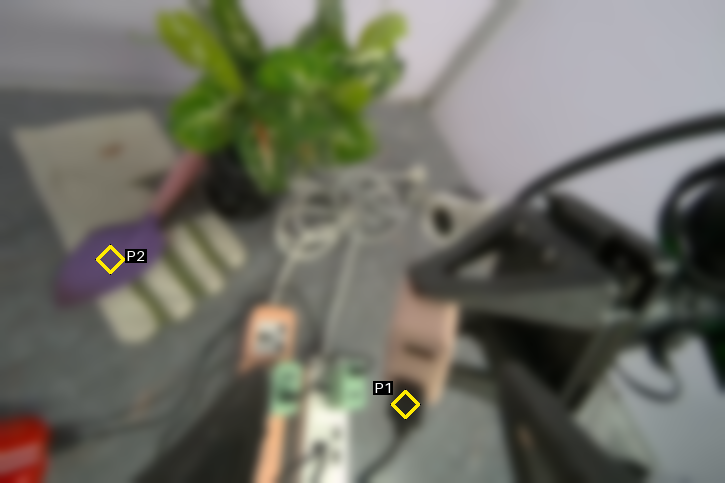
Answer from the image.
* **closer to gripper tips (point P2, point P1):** point P1
